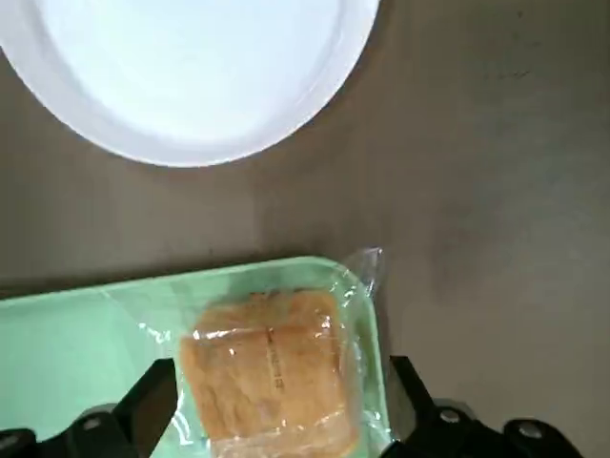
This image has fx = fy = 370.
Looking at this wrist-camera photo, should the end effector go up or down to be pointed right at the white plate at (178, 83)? up
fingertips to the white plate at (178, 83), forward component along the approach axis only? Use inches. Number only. 1.9
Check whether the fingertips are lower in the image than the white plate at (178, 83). yes
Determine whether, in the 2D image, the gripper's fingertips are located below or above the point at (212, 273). below
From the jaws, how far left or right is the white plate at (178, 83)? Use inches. 2.3 to the left
